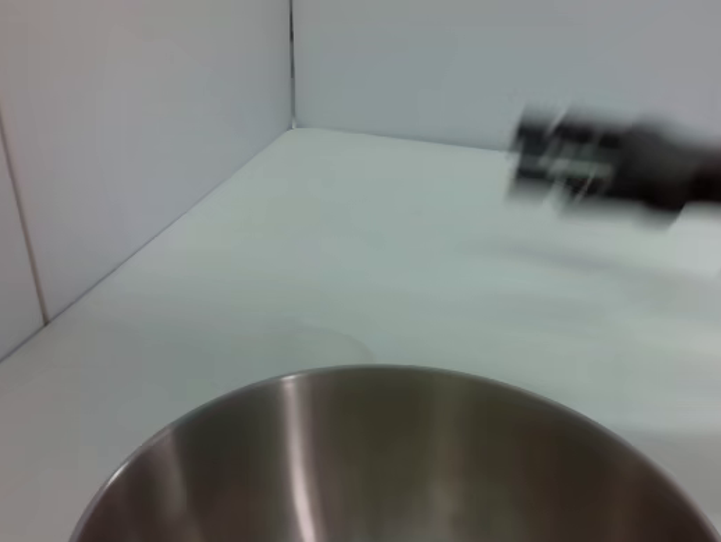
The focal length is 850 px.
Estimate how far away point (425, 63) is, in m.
0.776
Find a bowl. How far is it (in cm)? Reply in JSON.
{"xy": [325, 474], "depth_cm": 37.9}
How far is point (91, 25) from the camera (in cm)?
53.5
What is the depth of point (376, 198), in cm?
71.9
